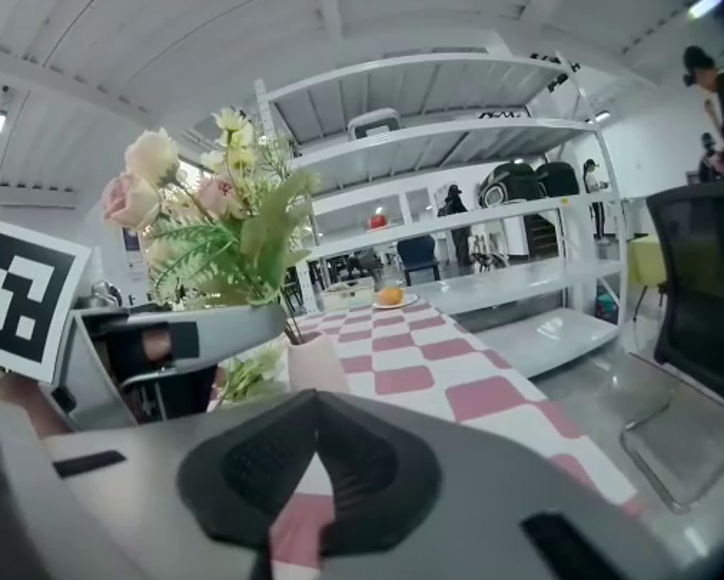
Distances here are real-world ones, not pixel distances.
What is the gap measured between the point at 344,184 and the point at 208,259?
1.446 m

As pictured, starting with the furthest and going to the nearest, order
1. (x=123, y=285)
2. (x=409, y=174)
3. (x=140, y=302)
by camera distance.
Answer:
(x=140, y=302) > (x=123, y=285) > (x=409, y=174)

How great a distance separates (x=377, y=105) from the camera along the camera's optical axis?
114.5 centimetres

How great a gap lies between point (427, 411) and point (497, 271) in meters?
1.580

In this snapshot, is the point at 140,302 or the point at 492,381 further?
the point at 140,302

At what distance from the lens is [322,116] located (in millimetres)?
1122

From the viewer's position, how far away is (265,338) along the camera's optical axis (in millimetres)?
139

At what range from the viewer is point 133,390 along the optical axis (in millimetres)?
75

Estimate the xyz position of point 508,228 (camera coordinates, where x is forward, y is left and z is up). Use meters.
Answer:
(3.548, -2.645, 1.068)

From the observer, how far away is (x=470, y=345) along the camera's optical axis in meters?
0.362

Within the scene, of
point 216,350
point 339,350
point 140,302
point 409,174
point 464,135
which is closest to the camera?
point 216,350

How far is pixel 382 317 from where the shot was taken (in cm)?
63.8

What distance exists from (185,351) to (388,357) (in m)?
0.343

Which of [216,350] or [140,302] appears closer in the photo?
[216,350]

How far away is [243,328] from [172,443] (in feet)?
0.290

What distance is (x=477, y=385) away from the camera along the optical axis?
257mm

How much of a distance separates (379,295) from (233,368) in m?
0.538

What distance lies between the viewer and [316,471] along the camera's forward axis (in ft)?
0.557

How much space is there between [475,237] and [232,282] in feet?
15.168

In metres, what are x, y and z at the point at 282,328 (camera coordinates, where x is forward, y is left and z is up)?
(0.153, 0.059, -0.030)

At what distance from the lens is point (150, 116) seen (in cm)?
111.9

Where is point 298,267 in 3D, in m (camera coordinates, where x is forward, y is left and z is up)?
(0.938, 0.285, 0.104)

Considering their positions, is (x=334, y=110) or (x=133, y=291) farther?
(x=133, y=291)
